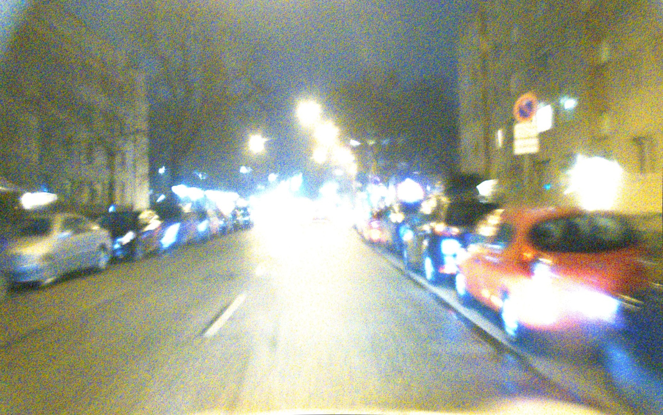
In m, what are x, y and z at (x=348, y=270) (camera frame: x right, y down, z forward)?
(0.28, 1.54, 13.55)

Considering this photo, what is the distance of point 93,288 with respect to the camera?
408 inches

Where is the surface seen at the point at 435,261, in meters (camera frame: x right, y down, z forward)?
(1.85, 1.03, 10.49)

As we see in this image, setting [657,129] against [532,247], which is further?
[657,129]

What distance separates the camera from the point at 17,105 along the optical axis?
35.1m

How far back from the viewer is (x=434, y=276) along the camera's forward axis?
34.2ft

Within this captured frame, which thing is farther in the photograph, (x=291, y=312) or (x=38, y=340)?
(x=291, y=312)

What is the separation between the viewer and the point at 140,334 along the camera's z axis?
672 centimetres

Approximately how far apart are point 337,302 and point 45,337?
13.8 feet

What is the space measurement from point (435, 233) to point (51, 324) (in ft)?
21.6

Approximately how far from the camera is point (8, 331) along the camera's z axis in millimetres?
6854

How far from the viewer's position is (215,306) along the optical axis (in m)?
8.69

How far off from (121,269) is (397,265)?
708 cm

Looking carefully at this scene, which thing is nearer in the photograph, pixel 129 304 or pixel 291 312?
pixel 291 312

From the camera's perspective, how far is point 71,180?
4205 cm

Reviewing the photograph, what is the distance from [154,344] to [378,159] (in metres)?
27.7

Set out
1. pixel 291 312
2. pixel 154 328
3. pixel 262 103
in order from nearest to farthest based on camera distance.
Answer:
pixel 154 328
pixel 291 312
pixel 262 103

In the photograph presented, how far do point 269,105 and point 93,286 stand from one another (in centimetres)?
2849

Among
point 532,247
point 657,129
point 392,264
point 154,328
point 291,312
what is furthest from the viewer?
point 657,129

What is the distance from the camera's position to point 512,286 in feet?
20.0

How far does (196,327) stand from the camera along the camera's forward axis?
7.10 m

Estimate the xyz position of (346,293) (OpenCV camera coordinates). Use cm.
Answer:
(17, 152, 1003)

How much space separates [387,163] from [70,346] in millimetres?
28000
